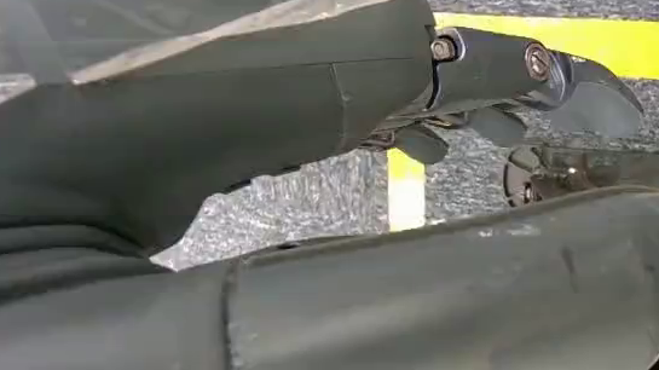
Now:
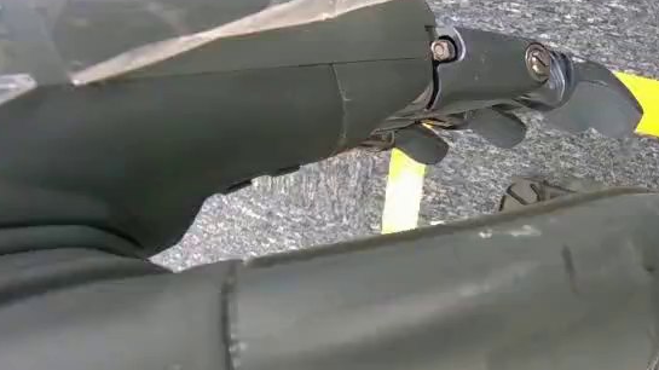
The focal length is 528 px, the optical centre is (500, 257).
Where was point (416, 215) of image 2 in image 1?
[423, 201]
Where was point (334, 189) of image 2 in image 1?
[337, 186]
